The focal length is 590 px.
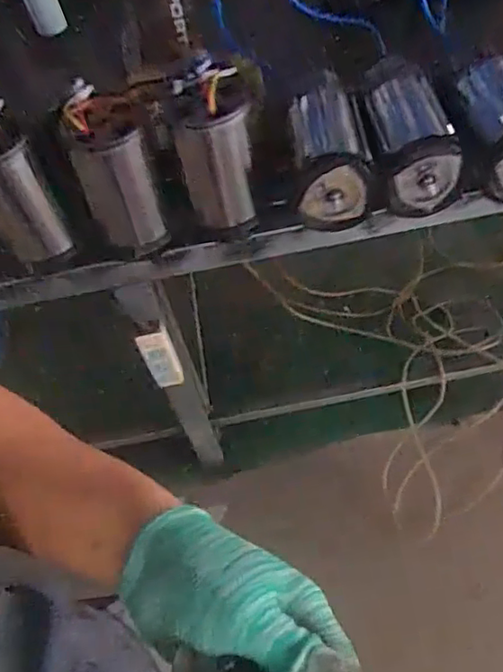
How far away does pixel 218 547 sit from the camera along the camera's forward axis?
0.306 m

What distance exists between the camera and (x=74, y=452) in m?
0.383

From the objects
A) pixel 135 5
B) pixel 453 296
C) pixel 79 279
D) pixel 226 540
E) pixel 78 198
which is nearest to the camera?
pixel 226 540

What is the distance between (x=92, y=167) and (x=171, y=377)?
0.453 meters

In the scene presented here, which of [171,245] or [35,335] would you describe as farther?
[35,335]

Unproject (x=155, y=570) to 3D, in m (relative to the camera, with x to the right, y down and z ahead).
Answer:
(-0.051, 0.124, 0.307)

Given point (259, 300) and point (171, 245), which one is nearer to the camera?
point (171, 245)

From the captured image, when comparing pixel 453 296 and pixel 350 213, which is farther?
pixel 453 296

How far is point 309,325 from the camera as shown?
159.9 cm

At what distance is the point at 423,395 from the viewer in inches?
57.57

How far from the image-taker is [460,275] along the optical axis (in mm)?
1659

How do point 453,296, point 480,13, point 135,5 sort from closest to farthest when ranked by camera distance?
point 135,5 → point 480,13 → point 453,296

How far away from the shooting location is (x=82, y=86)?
33.09 inches

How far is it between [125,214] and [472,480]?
1.051 m

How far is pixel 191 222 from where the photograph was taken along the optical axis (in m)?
0.916

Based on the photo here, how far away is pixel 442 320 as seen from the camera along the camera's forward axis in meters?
1.691

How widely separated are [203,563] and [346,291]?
1.422 meters

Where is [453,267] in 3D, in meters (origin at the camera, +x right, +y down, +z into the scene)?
(0.574, -0.190, 1.654)

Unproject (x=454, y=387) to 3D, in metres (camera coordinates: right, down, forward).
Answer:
(0.511, 0.132, 1.440)

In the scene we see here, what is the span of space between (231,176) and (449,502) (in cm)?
99.1

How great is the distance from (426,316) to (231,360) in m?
0.589

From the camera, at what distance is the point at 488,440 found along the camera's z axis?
4.692 feet

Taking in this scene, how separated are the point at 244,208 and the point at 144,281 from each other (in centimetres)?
21.2
